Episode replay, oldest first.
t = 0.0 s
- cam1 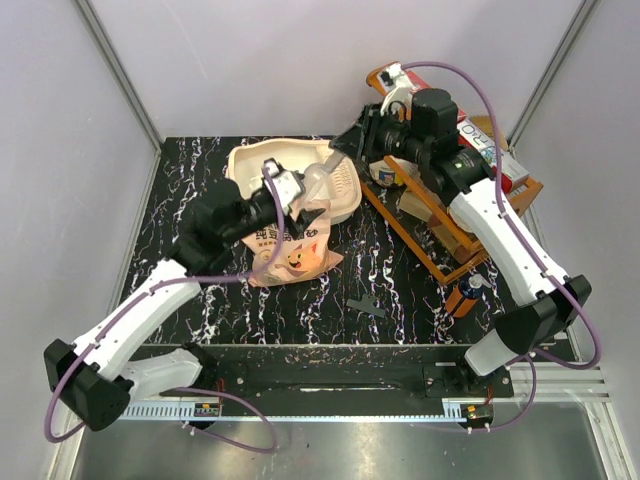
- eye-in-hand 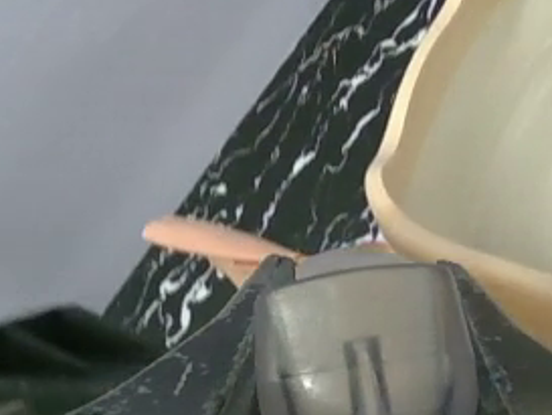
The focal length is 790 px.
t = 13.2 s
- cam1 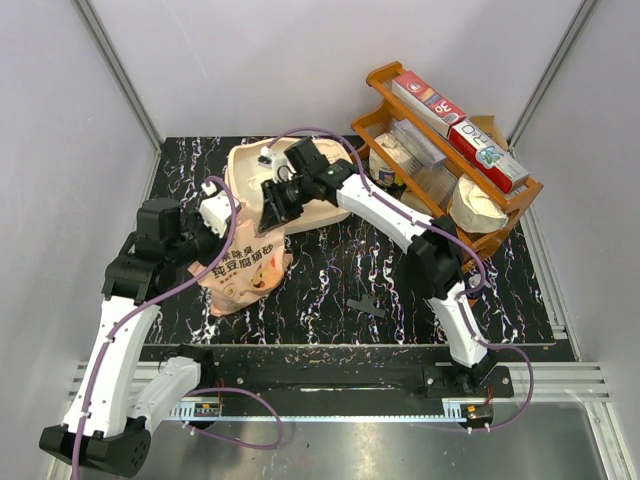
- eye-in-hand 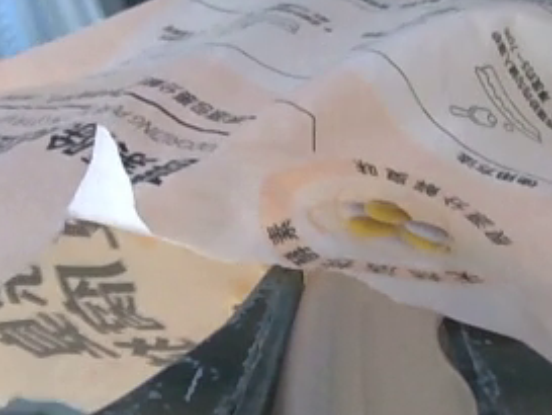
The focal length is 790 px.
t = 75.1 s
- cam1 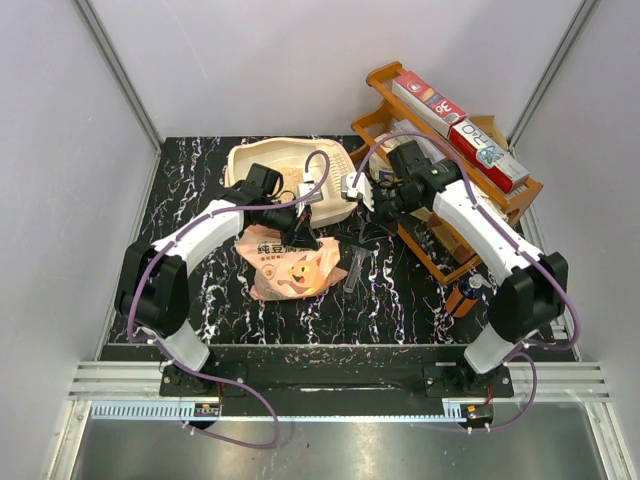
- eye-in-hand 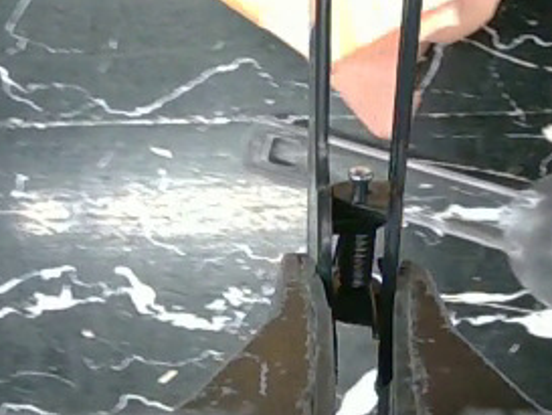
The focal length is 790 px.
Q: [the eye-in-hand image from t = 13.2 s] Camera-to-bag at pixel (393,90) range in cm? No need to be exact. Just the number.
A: 17
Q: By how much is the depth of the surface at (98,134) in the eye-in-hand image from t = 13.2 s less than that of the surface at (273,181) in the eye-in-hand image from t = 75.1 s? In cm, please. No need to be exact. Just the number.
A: 18
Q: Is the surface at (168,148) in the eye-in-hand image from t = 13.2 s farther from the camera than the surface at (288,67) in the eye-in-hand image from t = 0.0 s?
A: No
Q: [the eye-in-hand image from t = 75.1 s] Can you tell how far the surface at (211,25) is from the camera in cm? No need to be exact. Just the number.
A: 34
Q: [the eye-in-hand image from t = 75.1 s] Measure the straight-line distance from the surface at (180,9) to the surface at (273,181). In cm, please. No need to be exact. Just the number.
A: 8
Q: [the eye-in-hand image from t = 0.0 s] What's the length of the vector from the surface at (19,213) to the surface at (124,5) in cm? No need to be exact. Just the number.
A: 23
